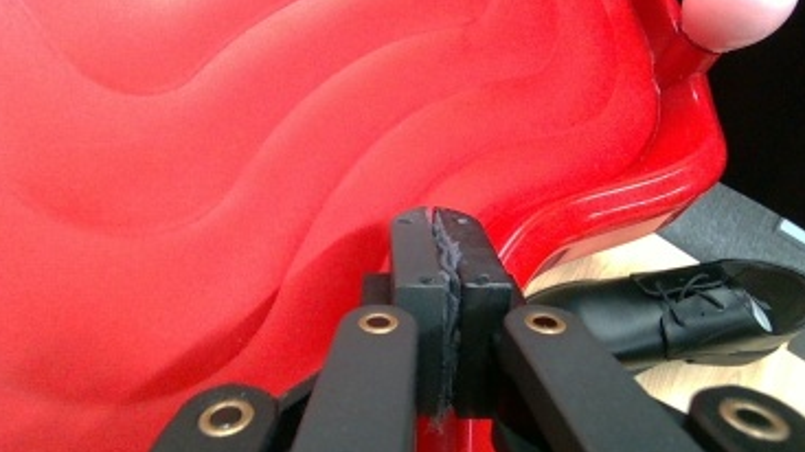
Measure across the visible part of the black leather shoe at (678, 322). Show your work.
Actual size ≈ 7.5 cm
Endpoints: (672, 271), (683, 358)
Size in the image = √((683 − 672)² + (358 − 271)²) = 88 px
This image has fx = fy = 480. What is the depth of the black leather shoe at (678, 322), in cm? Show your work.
Distance = focal length × actual size / size in the image = 480 × 7.5 / 88 = 40.9 cm
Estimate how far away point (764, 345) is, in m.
0.413
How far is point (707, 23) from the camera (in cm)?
15.7
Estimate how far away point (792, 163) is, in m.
1.155
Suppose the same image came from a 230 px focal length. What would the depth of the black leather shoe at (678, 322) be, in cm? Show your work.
Distance = focal length × actual size / size in the image = 230 × 7.5 / 88 = 19.6 cm
